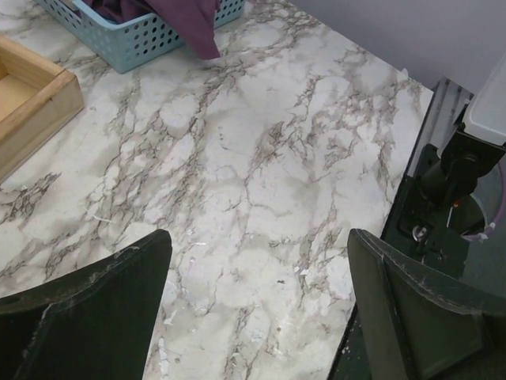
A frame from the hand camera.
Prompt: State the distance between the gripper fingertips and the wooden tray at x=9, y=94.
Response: 0.438 m

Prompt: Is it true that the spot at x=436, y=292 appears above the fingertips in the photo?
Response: no

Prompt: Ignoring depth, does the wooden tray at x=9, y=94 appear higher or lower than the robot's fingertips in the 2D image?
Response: higher

